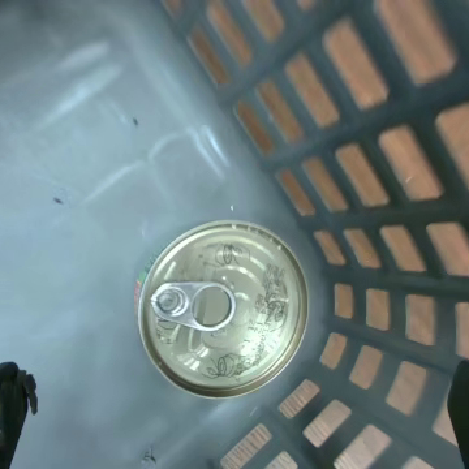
[INFO] the can fingertip range (cm): 11.6
